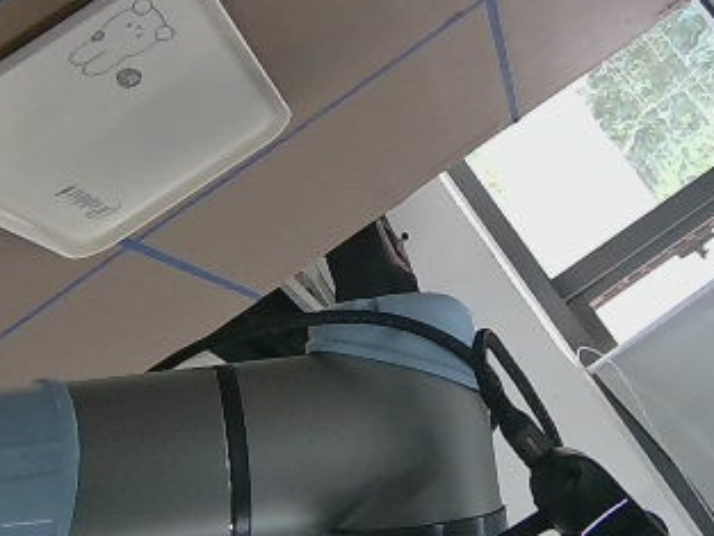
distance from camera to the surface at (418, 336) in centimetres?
47.5 centimetres.

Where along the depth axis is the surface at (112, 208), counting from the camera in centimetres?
88.3 centimetres.

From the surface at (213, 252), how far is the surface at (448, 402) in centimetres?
67.2 centimetres.

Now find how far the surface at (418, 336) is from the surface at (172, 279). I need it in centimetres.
67.3 centimetres.

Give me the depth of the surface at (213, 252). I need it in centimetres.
111.0 centimetres.

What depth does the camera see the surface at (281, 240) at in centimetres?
120.0 centimetres.

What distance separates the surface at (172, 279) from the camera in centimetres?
111.2 centimetres.

